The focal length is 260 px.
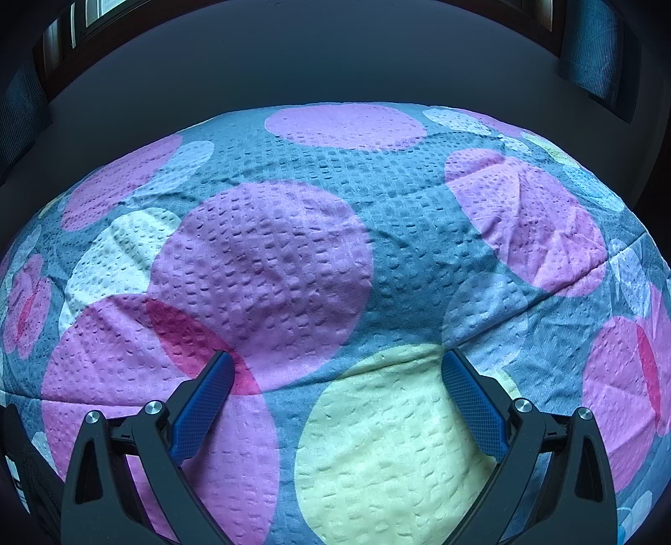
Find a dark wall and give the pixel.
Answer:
(335, 55)

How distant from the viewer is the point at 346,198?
460 mm

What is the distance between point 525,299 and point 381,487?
40.1cm

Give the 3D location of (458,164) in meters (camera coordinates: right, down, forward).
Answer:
(0.306, -0.298, 0.549)

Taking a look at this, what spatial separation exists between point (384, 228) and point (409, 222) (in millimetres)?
50

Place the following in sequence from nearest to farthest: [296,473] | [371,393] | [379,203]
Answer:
[296,473] → [371,393] → [379,203]

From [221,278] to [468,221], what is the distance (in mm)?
456

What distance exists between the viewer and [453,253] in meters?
0.406

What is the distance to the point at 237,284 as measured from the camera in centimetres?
39.0

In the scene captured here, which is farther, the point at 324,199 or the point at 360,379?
the point at 324,199

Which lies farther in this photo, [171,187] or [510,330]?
[171,187]

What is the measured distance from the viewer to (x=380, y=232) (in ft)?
1.381

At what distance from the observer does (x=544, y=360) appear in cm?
33.9

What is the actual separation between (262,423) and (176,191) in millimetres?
536

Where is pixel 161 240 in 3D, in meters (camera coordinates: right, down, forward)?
(-0.355, -0.086, 0.431)

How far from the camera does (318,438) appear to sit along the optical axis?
0.305m

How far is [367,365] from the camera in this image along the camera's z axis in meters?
0.361

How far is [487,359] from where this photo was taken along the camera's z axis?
1.202ft
